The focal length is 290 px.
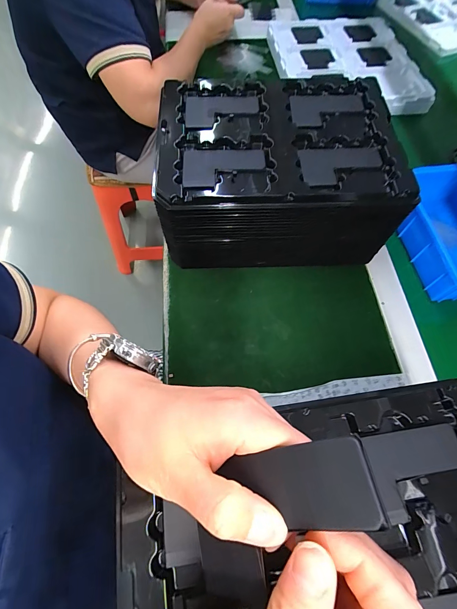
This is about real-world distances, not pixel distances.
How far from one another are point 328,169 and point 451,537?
1.150 feet

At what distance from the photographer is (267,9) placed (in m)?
0.83

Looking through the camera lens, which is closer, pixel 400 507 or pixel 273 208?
pixel 400 507

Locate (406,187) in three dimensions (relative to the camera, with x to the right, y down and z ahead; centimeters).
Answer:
(19.3, -12.7, 31.9)

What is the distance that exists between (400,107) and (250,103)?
383 mm

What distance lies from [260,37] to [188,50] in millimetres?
216

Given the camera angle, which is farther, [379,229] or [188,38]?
[188,38]

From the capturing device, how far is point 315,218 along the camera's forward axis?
34.8 centimetres

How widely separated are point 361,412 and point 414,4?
1.12m

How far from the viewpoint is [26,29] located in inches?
22.02

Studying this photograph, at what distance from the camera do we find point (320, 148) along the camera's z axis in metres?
0.36

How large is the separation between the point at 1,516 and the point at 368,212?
41.1 cm

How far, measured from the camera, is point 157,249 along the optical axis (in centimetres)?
115.3

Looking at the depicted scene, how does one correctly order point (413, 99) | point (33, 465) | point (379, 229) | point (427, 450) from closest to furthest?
point (33, 465), point (427, 450), point (379, 229), point (413, 99)

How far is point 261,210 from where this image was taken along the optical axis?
330 millimetres

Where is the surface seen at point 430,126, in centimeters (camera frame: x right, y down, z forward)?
(79.7, -70.2, 115.8)

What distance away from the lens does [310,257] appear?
1.372 ft

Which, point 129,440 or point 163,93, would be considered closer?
point 129,440

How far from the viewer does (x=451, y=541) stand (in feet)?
0.67

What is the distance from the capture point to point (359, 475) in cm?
11.6

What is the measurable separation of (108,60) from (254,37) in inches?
16.64

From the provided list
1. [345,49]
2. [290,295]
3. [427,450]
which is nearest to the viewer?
[427,450]

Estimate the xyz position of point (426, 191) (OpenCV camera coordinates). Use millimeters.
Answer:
(314, -179, 466)
